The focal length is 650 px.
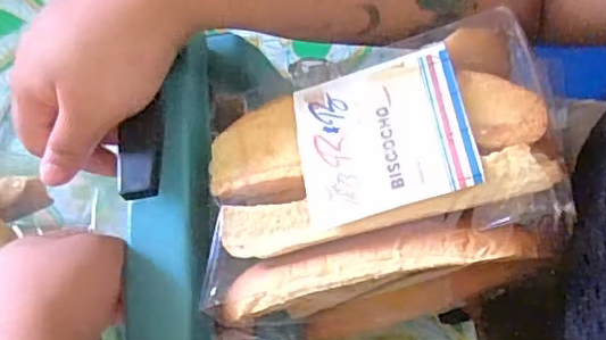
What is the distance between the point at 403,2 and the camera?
30.6 cm

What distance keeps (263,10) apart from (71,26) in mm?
79

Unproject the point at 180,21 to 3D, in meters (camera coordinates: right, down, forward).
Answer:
(-0.050, -0.063, 0.289)

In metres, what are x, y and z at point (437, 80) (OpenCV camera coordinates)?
(0.059, -0.039, 0.278)

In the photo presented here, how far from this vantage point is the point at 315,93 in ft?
0.982

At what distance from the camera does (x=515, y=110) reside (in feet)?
0.876

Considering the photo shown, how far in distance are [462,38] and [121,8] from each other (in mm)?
150

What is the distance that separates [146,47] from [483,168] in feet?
0.494

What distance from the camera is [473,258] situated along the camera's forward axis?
0.840 ft

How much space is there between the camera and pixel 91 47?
283mm

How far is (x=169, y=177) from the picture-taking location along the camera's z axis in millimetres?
325

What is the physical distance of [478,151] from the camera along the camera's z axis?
10.13 inches

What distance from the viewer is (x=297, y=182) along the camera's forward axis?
0.285m

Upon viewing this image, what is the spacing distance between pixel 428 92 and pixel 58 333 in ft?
0.563

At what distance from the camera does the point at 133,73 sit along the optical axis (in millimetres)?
291

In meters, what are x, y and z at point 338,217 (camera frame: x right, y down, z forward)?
(0.016, 0.020, 0.270)
